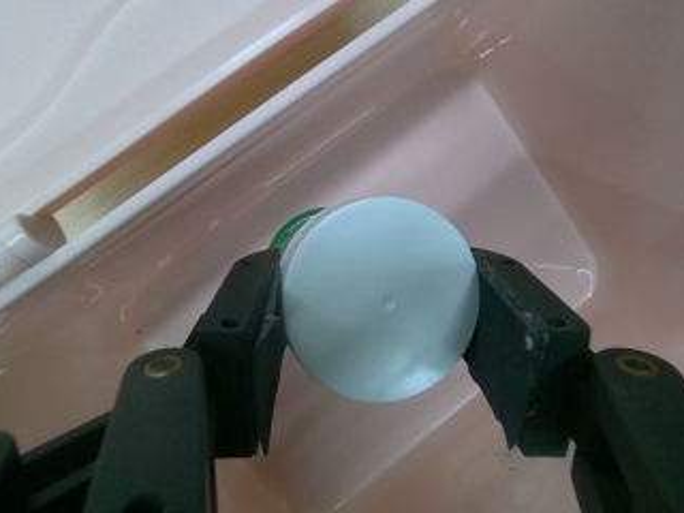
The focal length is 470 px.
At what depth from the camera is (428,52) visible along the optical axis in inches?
8.70

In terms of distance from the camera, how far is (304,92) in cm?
8.6

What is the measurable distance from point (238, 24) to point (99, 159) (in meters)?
0.045

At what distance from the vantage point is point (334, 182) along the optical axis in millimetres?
219

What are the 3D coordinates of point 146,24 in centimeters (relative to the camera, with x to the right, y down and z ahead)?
(-4.5, -5.3, 10.4)

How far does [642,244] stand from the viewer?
0.696 feet

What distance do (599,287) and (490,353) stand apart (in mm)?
192

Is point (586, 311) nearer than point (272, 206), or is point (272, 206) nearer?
point (272, 206)

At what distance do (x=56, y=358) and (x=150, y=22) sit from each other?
0.329 ft

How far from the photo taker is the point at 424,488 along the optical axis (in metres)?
0.213

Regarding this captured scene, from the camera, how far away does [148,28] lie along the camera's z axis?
104mm

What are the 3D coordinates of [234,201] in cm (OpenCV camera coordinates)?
(-4.9, -2.5, 20.9)

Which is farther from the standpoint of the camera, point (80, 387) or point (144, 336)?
point (144, 336)

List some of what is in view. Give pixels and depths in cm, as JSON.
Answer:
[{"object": "white-capped bottle", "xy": [379, 300], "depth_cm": 8.4}]

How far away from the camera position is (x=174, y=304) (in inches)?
8.17

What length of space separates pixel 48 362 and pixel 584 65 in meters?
0.208

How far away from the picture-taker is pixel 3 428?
4.02 inches

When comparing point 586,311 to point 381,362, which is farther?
point 586,311
